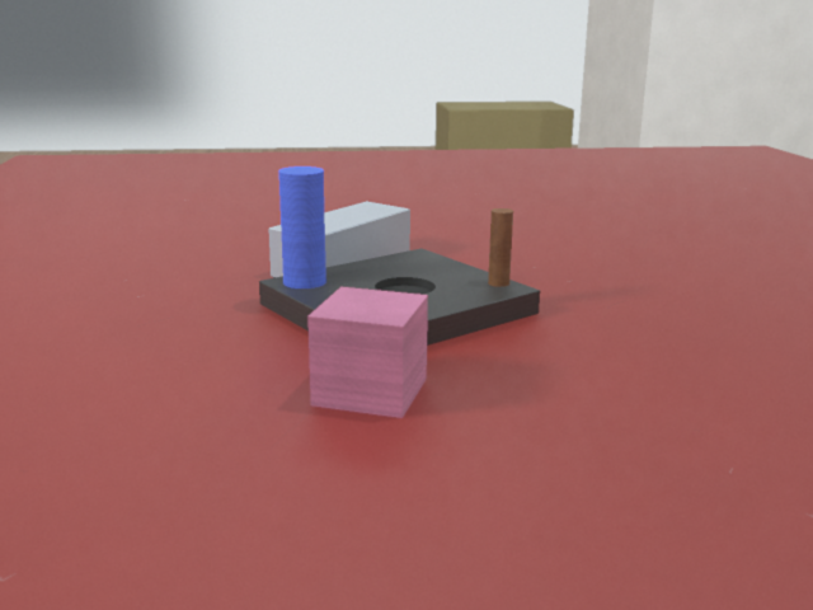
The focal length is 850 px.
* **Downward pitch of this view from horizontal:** 19 degrees
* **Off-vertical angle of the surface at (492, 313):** 0 degrees
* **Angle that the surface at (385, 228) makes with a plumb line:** 0 degrees
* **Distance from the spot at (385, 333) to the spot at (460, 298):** 128 mm
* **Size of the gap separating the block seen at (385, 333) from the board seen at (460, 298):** 10 mm
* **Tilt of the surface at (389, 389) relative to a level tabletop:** 90 degrees
